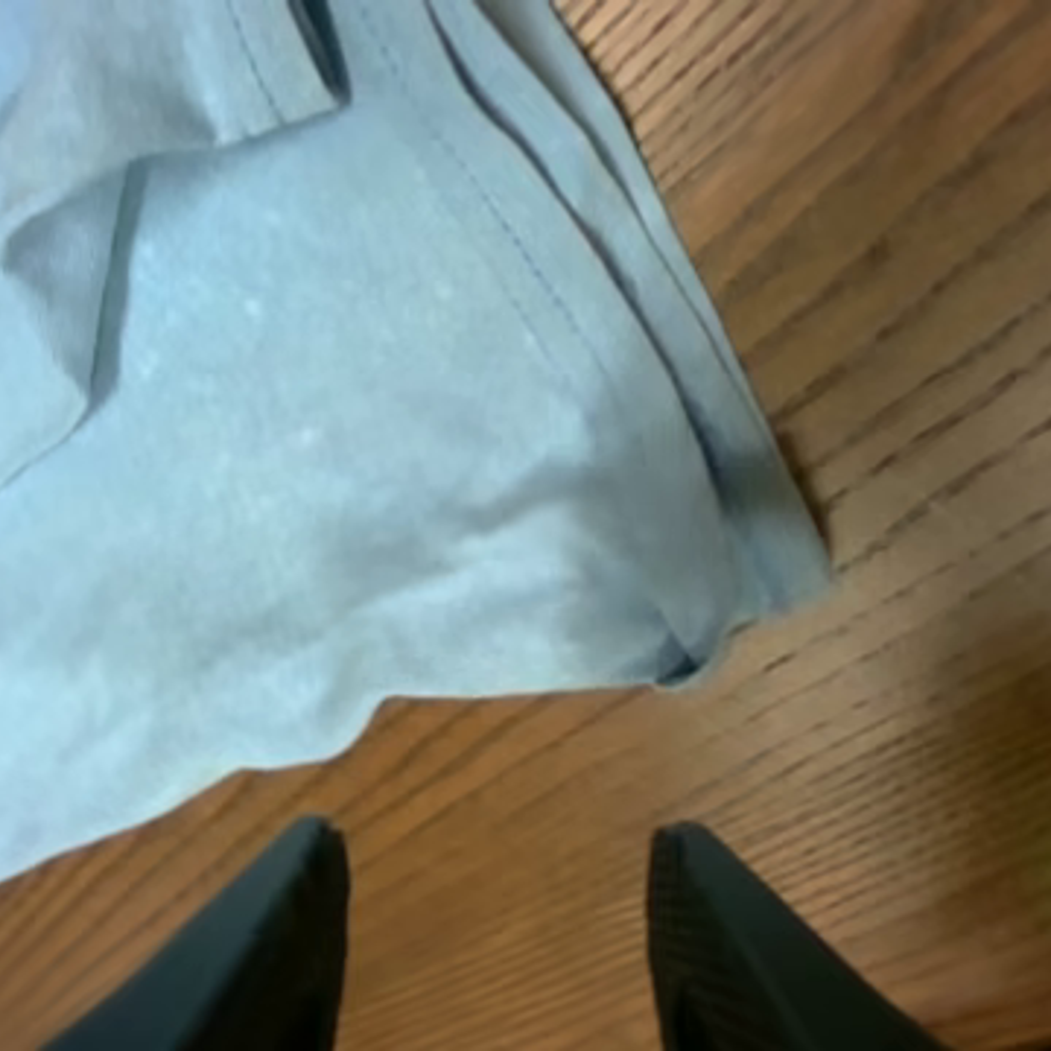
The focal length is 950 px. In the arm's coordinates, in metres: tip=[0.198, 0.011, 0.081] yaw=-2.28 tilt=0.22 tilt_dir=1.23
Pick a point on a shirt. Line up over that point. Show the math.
Shirt: at (707, 570)
Spot straight below the gripper: (593, 502)
Gap right in the image: about 0.021 m
Gap up in the image: about -0.011 m
Image right, in the arm's axes = (cos(yaw), sin(yaw)) = (cos(-2.28), sin(-2.28)) = (-0.651, -0.759)
Image up, in the arm's axes = (-sin(yaw), cos(yaw)) = (0.759, -0.651)
Move = gap right * image right + gap up * image up = 0.021 * (-0.651, -0.759) + (-0.011) * (0.759, -0.651) = (-0.022, -0.009) m
Goal = tip + move = (0.198, 0.011) + (-0.022, -0.009) = (0.176, 0.002) m
Length of the move = sqrt((-0.022)^2 + (-0.009)^2) = 0.024 m
Lined up to begin with (within 0.02 m)? 0.024 >= 0.02, so no
